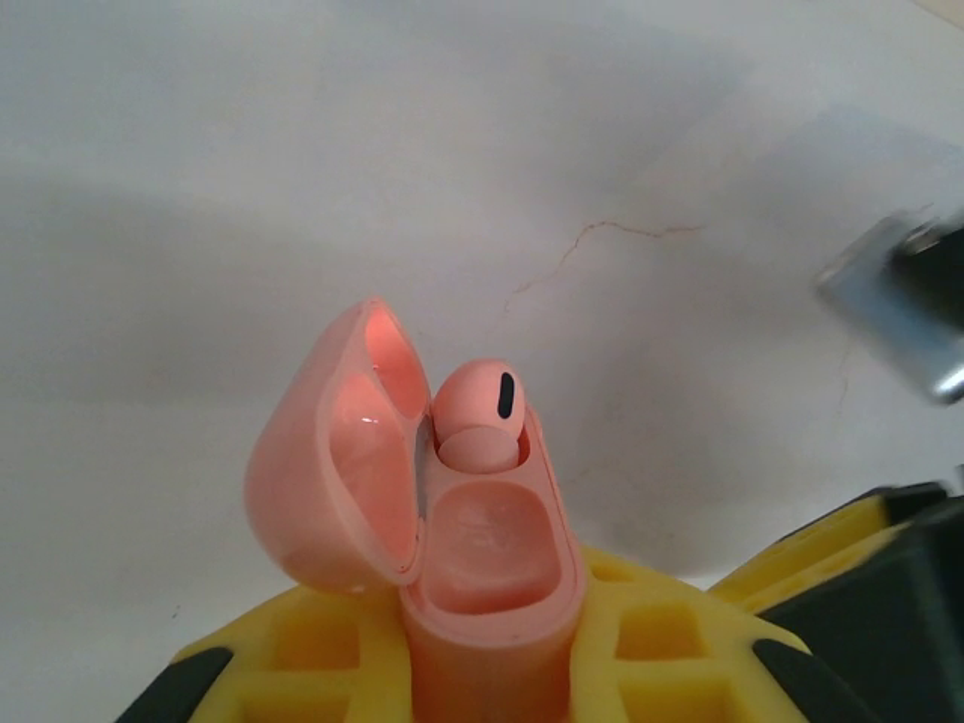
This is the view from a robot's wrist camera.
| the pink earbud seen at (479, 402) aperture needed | 1.4 centimeters |
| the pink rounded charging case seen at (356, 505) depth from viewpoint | 6.4 centimeters |
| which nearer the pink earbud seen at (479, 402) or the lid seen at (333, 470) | the lid |
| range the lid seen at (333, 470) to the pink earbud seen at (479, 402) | 3.1 centimeters |
